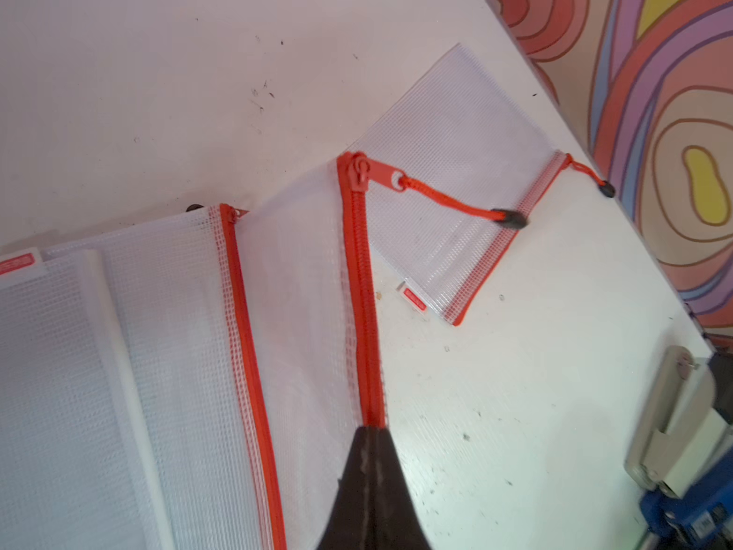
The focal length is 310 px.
The 3D distance between the small document bag seen at <457, 187> and the point at <37, 11> comes to thirty-seven centimetres.
Between the point at <427, 283> and the point at <392, 532>, the distance is twenty-four centimetres.
The distance between the camera and the small document bag seen at <457, 187> comes out to thirty-two centimetres.
Measured from the camera, the point at <392, 532> is six centimetres away.
The estimated distance from the point at <158, 301> to the point at <173, 301> is one centimetre.
The point at <158, 301> is at a depth of twenty-three centimetres.
